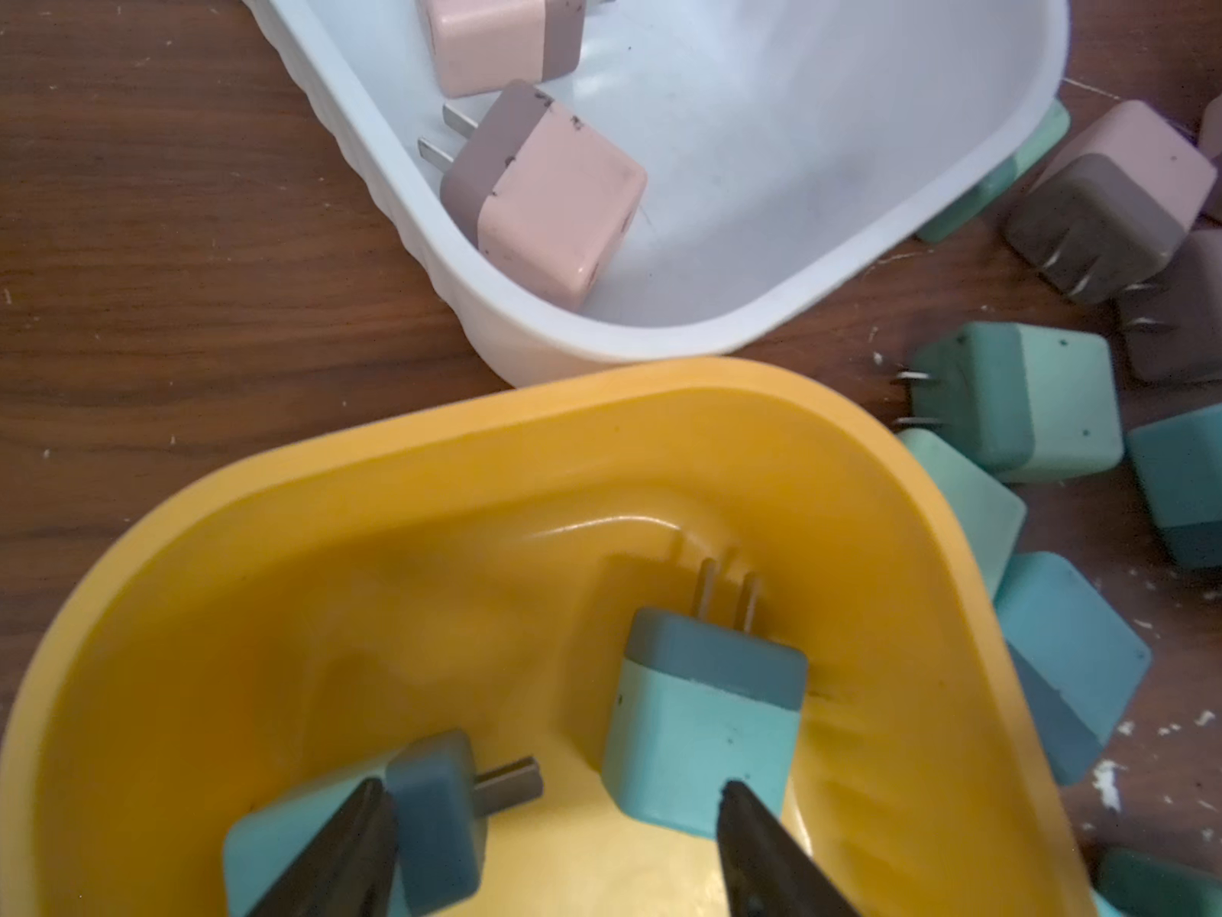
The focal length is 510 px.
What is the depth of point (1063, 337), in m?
0.152
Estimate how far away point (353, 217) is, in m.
0.161
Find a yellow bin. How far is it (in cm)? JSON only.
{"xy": [396, 581], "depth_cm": 14.0}
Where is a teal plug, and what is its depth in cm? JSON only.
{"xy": [1013, 387], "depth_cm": 14.7}
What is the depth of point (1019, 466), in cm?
14.7
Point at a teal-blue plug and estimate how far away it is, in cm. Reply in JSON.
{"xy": [447, 800], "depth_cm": 9.1}
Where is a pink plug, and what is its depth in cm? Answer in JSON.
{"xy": [498, 43], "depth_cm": 15.3}
